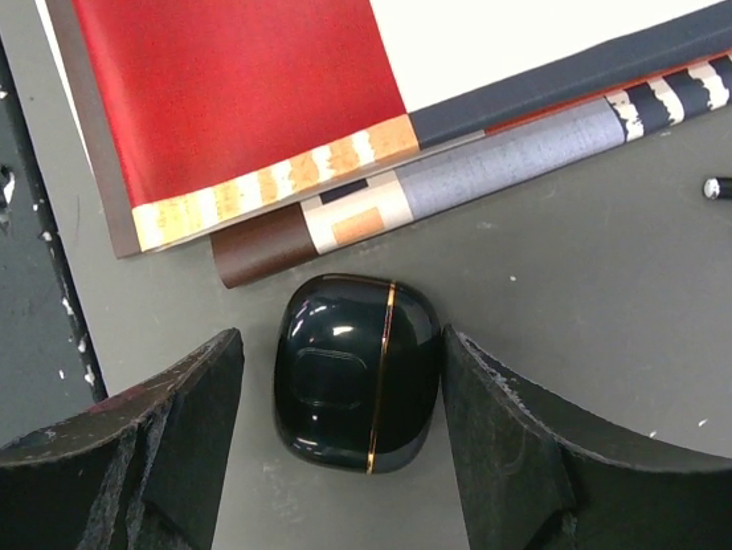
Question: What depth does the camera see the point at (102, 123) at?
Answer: 15.6 centimeters.

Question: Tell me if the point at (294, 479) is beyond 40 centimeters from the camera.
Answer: No.

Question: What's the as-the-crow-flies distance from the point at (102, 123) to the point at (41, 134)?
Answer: 2.2 centimeters.

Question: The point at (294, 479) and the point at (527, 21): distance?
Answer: 15.0 centimeters.

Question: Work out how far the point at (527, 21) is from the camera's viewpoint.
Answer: 14.4 centimeters.

